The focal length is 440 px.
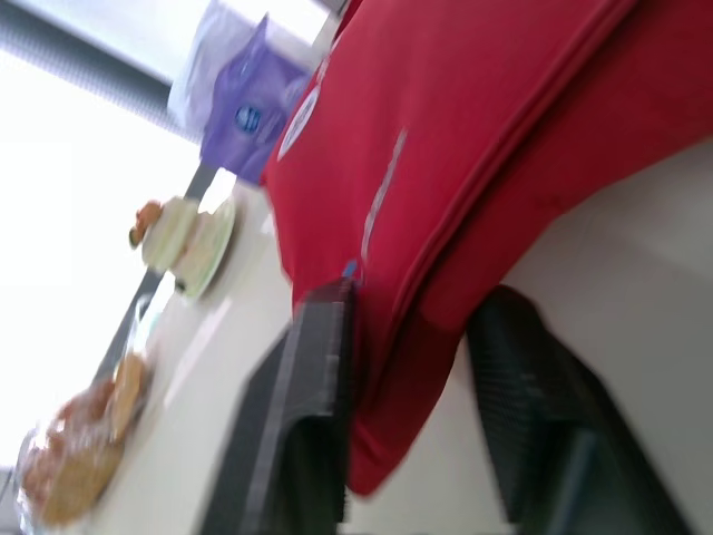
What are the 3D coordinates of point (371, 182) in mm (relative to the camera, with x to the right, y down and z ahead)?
(3, -22, 113)

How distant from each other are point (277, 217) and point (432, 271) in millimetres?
113

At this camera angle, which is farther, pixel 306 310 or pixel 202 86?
pixel 202 86

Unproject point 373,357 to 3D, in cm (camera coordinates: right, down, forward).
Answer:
(0.2, 1.6, 7.9)

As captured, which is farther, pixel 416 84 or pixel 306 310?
pixel 416 84

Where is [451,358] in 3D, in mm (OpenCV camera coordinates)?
(17, 17, 83)

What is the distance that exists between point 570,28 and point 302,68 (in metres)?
0.306

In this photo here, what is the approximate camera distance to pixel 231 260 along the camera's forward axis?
1.309ft

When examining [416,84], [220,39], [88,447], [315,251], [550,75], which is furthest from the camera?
[88,447]

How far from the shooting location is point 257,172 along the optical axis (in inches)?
14.97

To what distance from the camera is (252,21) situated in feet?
1.114

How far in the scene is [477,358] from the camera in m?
0.074

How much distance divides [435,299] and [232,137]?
0.335 meters

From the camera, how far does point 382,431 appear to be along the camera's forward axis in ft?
0.284

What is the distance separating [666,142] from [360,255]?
0.063 meters

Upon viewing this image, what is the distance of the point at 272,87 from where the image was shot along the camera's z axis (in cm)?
34.1

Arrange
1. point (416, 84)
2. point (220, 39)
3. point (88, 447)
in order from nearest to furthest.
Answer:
1. point (416, 84)
2. point (220, 39)
3. point (88, 447)

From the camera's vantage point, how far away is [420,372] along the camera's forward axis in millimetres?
82

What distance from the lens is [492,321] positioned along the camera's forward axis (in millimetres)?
69

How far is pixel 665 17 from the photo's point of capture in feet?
0.213

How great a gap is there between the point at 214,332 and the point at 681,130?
1.138 feet

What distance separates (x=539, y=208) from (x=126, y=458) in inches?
19.45
